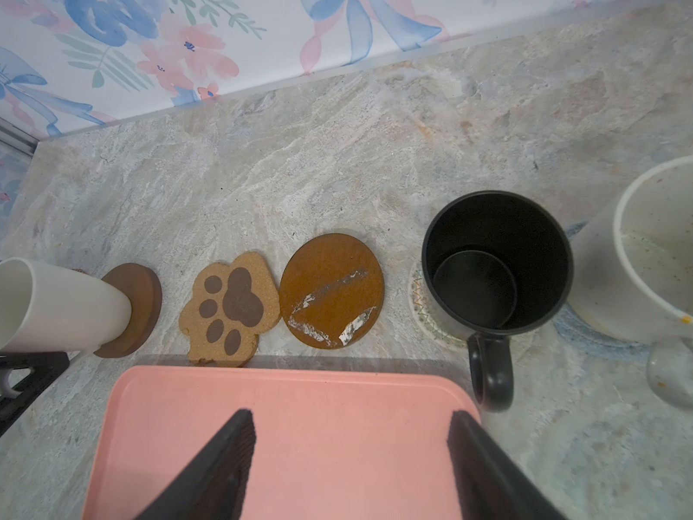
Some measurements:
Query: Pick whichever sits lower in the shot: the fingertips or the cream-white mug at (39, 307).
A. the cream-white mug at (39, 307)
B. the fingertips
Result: B
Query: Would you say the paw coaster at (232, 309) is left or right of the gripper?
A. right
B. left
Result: B
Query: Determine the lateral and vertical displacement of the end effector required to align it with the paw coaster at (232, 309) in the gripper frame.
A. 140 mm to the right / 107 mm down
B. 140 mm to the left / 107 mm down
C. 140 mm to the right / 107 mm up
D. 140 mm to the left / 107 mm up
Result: B
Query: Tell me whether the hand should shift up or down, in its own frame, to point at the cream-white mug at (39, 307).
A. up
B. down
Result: B
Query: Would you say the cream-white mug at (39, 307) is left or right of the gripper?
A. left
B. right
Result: A
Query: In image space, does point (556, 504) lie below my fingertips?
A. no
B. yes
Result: B
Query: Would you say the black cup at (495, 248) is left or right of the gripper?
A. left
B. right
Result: B
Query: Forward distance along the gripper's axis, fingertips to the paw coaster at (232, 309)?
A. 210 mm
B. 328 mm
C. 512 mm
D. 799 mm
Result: A
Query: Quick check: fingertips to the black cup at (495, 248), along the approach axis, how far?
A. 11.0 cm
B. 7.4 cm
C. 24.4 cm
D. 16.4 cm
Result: D
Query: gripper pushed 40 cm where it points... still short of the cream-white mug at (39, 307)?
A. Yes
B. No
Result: B
